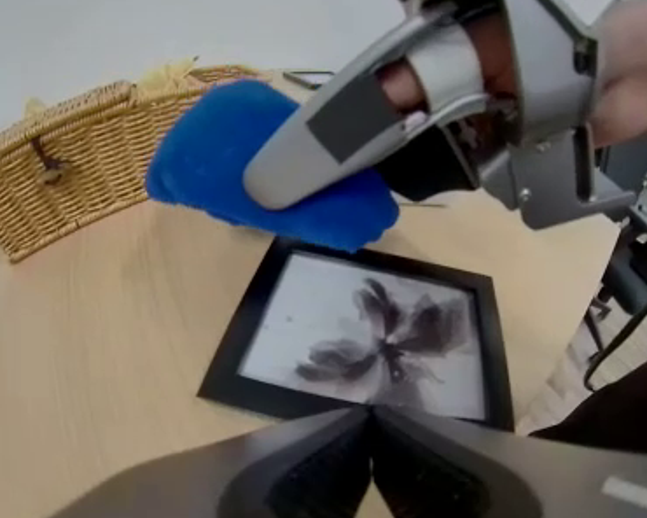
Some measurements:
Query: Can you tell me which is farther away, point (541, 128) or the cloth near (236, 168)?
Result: cloth near (236, 168)
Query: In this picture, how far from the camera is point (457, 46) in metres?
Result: 0.081
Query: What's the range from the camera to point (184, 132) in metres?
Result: 0.132
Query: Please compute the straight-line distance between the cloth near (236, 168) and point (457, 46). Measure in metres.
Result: 0.116
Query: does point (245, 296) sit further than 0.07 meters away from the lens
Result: Yes
